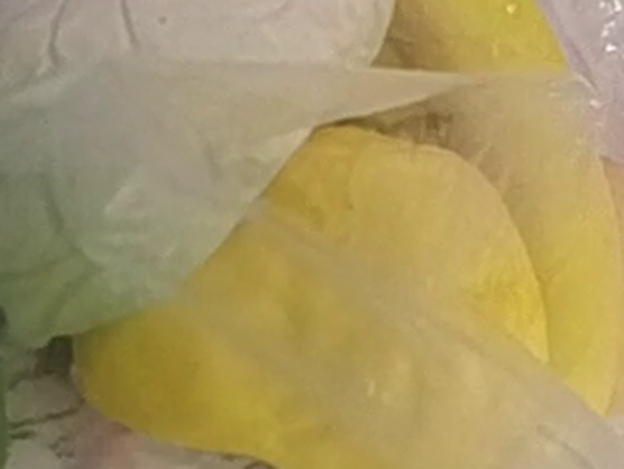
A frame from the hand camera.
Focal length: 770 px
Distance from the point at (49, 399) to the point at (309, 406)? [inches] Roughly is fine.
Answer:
2 in
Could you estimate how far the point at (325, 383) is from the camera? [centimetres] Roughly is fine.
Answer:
13 cm
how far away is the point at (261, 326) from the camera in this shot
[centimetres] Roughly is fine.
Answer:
13 cm
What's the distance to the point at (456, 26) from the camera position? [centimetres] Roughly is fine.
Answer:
17 cm
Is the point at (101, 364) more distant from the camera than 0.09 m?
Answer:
Yes
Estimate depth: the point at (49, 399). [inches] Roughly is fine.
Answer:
5 in
